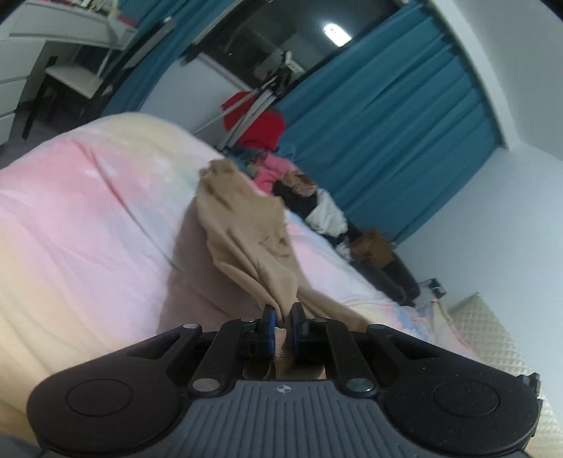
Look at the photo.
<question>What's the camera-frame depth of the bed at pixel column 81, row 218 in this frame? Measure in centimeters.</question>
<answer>25.4cm</answer>
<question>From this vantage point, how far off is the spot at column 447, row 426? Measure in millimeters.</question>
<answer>41mm</answer>
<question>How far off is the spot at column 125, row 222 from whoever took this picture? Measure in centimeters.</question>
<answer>31.6cm</answer>
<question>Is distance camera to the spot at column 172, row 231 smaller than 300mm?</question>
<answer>No</answer>
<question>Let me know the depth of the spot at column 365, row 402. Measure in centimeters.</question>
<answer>5.4cm</answer>
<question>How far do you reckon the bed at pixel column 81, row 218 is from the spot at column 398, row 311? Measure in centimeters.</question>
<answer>125.9cm</answer>
